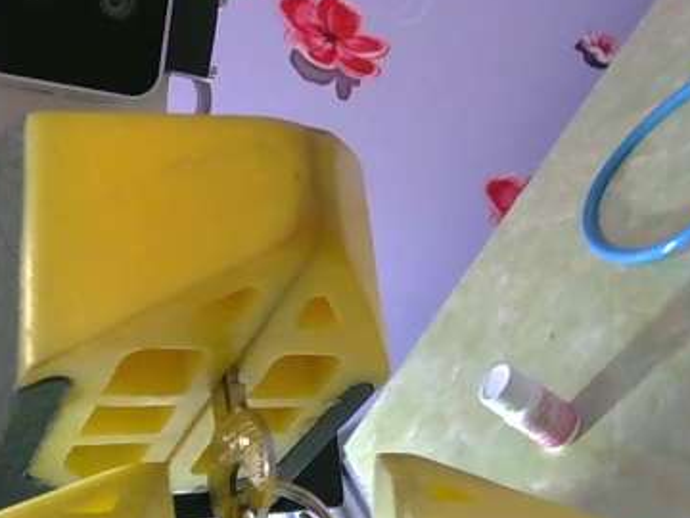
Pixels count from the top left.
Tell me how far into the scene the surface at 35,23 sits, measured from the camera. Around 14.5 centimeters
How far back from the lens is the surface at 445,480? Around 8.6 centimeters
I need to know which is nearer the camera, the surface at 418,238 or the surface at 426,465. The surface at 426,465
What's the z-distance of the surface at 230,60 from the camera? Around 70.7 centimeters
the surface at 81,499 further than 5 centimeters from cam Yes
